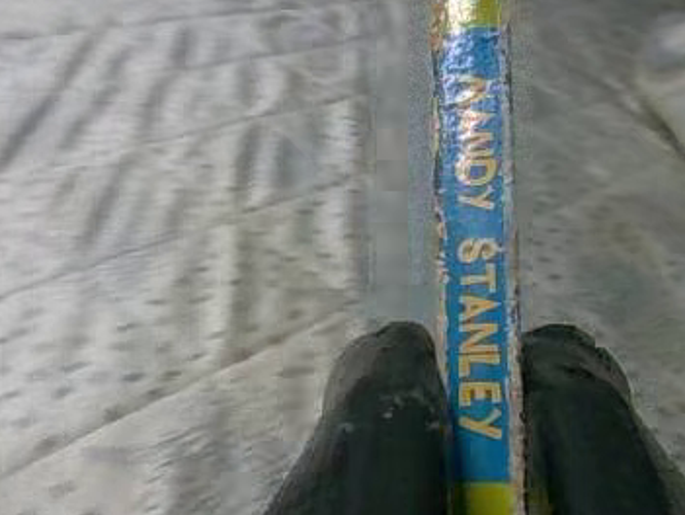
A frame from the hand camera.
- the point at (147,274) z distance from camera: 423 millimeters
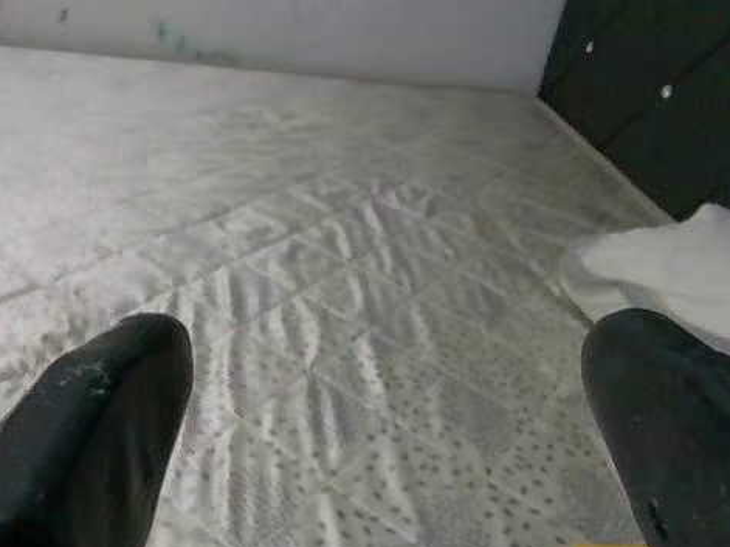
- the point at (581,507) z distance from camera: 534 millimeters
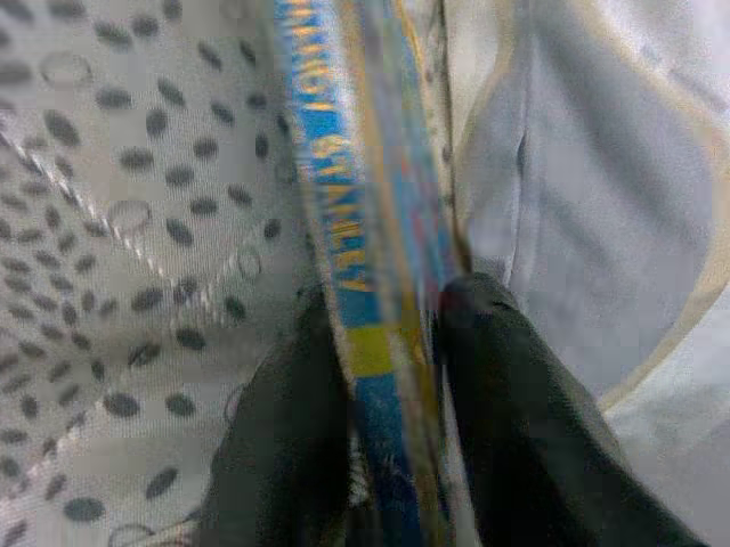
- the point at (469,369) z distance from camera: 70 millimeters
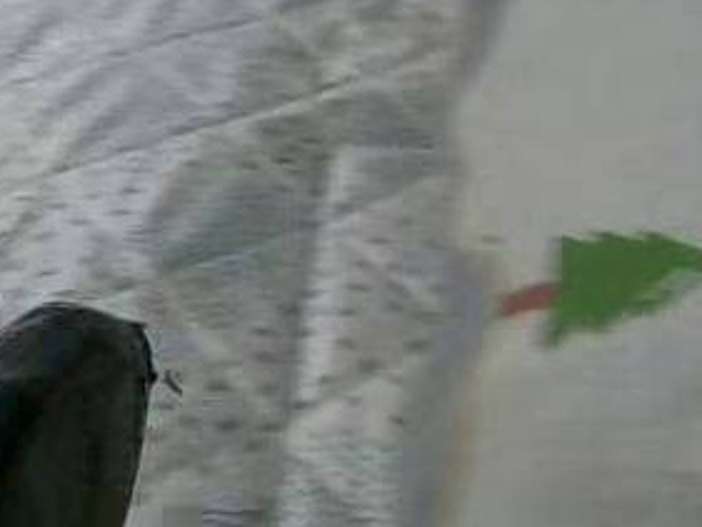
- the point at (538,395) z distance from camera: 246 millimeters
